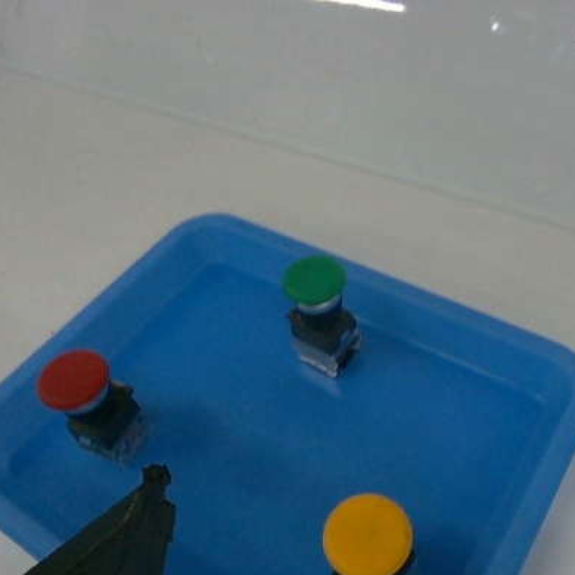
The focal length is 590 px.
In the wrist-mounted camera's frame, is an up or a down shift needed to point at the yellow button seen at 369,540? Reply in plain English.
Down in the wrist-cam view.
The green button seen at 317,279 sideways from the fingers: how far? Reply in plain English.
My estimate is 3.4 cm left.
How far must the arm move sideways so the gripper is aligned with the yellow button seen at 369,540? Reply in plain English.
0.4 cm left, approximately.
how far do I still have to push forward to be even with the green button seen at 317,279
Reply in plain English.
Roughly 24.5 cm ahead of the tips.
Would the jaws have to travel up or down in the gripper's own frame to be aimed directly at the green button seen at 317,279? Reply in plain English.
You'd move down.
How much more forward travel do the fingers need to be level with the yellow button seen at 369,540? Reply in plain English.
10.3 cm from the fingertips.
